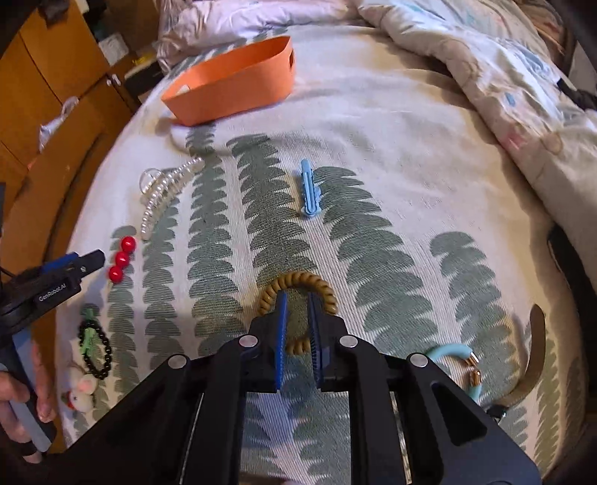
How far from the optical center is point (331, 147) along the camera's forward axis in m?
0.210

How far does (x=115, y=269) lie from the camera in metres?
0.194

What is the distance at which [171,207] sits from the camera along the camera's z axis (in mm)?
237

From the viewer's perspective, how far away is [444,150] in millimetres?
193

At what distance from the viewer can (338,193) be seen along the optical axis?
0.602 ft

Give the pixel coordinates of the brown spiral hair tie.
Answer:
[299,295]

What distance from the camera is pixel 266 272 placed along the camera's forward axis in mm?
168

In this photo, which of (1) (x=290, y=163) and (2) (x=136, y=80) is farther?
(2) (x=136, y=80)

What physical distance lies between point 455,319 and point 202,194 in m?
0.259

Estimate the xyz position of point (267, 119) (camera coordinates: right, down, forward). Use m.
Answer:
(-0.033, -0.147, 0.256)

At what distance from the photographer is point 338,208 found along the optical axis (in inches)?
6.85

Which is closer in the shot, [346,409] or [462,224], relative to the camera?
[346,409]

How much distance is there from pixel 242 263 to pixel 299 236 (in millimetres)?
50

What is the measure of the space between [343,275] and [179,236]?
16.2 centimetres

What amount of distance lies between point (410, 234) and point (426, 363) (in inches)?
4.29

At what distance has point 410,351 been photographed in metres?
0.118

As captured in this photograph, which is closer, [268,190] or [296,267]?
[296,267]

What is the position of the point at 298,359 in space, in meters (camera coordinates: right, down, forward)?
(0.002, 0.076, 0.133)
